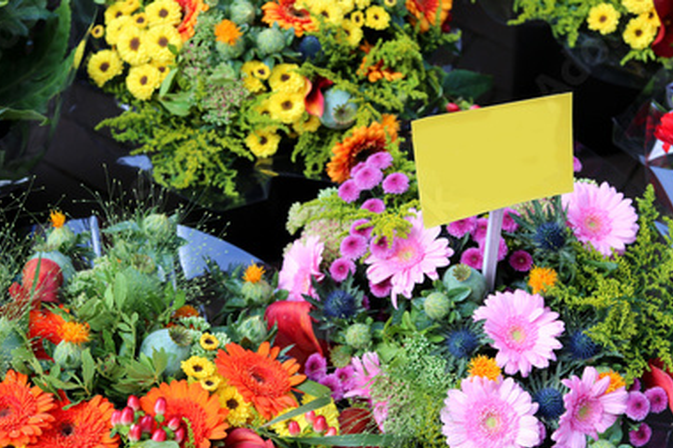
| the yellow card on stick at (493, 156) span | 142 millimeters. |
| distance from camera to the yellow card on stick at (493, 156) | 1145 millimeters. |
